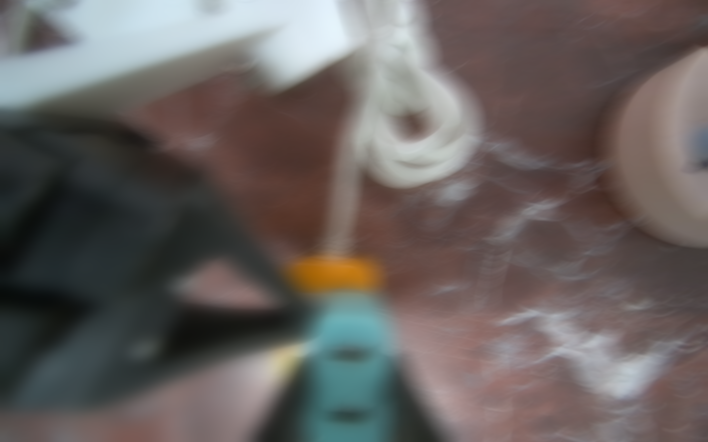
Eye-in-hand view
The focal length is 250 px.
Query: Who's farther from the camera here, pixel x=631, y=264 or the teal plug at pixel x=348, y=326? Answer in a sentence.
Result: I think pixel x=631, y=264.
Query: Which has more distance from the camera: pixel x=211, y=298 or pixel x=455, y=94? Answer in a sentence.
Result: I'd go with pixel x=211, y=298.
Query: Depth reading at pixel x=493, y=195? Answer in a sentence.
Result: The depth is 15.4 cm.
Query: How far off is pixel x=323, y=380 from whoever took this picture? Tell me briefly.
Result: Close to 7.9 cm.
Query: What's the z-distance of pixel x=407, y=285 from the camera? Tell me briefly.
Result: Roughly 15.7 cm.
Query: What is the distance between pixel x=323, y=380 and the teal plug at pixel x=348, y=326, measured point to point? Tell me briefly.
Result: Best guess: 1.7 cm.
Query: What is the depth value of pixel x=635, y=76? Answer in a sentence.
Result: I'd estimate 14.8 cm.
